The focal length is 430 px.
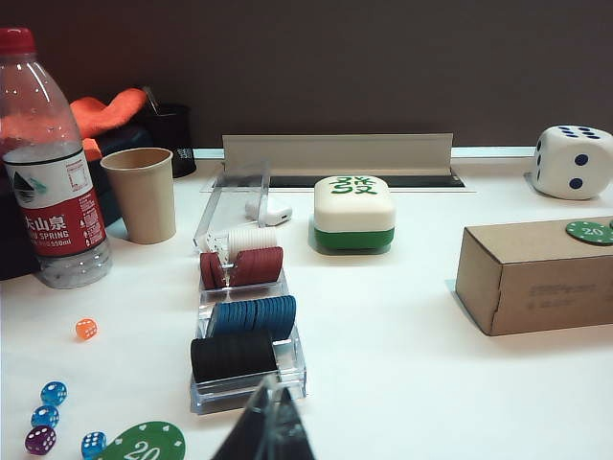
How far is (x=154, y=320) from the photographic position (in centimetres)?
37.6

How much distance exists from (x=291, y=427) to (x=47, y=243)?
1.295ft

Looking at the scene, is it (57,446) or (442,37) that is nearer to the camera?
(57,446)

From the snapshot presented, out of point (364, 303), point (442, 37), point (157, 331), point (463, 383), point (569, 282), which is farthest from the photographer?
point (442, 37)

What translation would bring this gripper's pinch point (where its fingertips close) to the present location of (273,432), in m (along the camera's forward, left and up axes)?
(-0.006, -0.001, -0.003)

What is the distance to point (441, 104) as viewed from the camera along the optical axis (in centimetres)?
69.8

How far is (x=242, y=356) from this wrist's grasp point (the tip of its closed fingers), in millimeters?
198

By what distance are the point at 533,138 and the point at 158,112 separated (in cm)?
60.7

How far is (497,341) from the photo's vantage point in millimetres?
344

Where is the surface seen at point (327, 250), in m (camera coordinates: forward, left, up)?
(0.476, -0.014, -0.021)

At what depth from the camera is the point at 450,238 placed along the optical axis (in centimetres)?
49.5

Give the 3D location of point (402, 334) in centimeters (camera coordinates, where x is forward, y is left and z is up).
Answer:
(35.3, -7.1, -8.4)

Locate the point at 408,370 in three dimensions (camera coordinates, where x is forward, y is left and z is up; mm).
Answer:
(318, -68, -102)

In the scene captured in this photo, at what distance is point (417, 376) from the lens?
0.31 m

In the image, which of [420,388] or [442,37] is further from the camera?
[442,37]

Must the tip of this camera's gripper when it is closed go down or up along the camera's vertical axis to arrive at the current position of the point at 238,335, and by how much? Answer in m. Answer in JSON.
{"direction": "down", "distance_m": 0.034}

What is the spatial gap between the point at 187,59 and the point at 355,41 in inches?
10.32

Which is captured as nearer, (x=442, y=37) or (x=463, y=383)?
(x=463, y=383)

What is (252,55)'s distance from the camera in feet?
2.21

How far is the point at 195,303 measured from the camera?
397 mm

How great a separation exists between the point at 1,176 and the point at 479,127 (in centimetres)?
65.1

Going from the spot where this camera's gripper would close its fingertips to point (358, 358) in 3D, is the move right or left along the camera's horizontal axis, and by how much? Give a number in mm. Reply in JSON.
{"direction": "right", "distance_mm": 43}

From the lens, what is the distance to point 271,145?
0.70 meters

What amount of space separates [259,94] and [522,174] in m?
0.43

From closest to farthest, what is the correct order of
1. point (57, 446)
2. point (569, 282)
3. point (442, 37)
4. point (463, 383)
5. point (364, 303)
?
point (57, 446) < point (463, 383) < point (569, 282) < point (364, 303) < point (442, 37)

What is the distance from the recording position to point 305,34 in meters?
0.66
